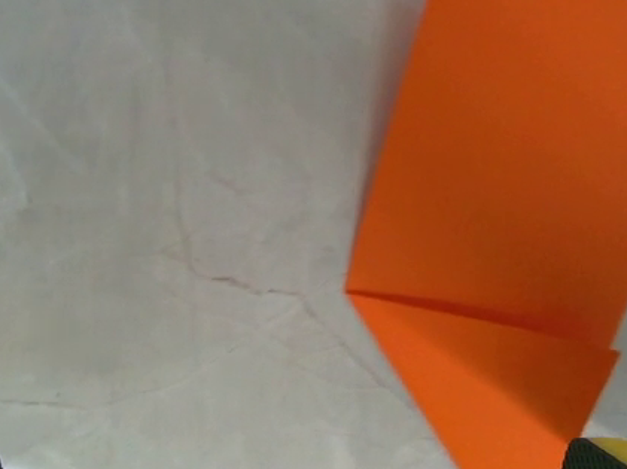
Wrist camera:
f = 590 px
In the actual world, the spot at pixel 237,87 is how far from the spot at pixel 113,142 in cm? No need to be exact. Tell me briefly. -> Approximately 4cm.
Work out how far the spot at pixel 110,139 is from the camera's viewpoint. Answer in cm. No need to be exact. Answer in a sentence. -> It's about 16cm away.
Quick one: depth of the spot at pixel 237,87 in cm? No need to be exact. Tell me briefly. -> Around 17cm.
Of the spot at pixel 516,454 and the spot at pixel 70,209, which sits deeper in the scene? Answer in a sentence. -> The spot at pixel 516,454 is more distant.
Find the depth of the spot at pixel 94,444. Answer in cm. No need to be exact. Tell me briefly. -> Looks like 16cm.
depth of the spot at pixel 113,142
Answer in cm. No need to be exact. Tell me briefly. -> 16cm from the camera.
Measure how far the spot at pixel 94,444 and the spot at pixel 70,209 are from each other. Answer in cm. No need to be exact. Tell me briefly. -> Estimated: 7cm.
